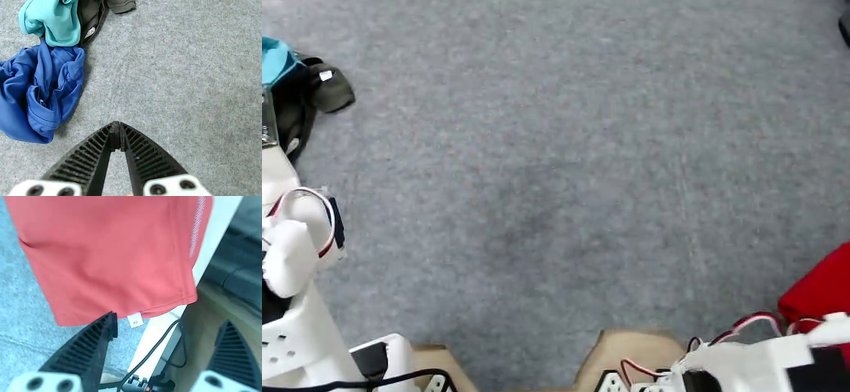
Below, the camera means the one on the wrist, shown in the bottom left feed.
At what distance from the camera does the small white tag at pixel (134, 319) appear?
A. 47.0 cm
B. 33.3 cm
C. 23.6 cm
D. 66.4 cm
C
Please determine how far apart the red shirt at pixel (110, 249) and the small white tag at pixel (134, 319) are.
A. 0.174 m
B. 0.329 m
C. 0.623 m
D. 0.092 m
D
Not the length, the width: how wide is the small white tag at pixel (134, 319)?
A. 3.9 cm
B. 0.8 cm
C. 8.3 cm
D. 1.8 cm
D
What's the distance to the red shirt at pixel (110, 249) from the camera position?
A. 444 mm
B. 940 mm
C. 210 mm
C
